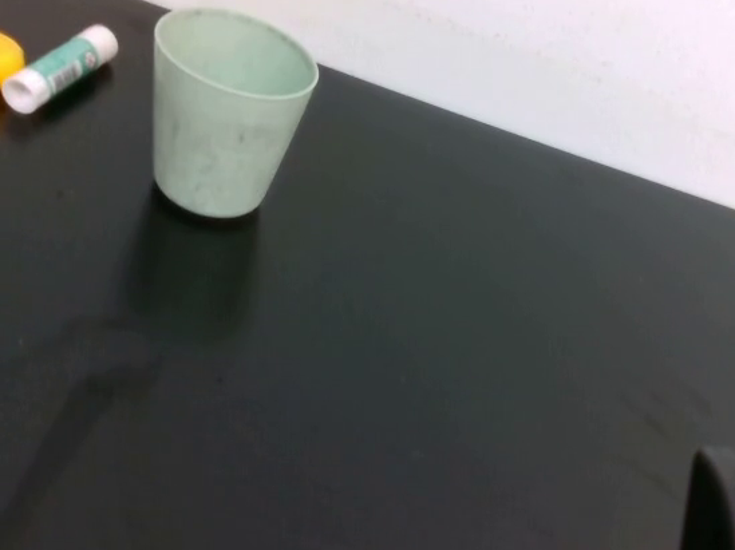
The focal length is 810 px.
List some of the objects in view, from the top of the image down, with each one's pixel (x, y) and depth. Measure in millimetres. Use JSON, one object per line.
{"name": "white glue stick", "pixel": [30, 88], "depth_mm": 433}
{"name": "pale green cup", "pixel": [232, 90], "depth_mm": 366}

